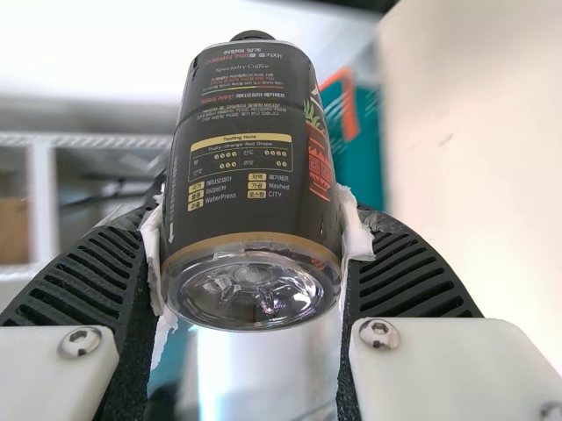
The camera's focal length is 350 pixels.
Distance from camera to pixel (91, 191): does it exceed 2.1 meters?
no
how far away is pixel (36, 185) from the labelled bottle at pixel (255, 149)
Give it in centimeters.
Somewhere around 111.1 centimeters.
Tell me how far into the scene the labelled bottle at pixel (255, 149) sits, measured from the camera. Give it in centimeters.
It's 10.2 centimeters away.
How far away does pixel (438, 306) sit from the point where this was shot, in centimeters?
Maybe 7.4 centimeters.
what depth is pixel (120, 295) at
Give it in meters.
Roughly 0.080 meters from the viewpoint.
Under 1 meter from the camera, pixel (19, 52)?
yes
